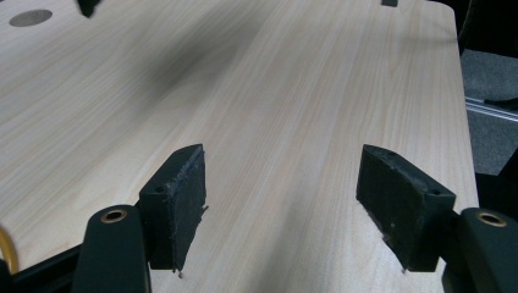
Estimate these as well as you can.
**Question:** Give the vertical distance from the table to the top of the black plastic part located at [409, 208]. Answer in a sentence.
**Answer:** Measured up from the table, the highest point of the black plastic part located at [409, 208] is at 89 millimeters.

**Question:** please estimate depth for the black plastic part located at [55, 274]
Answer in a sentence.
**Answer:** Looking through the camera, the black plastic part located at [55, 274] is about 77 millimeters away.

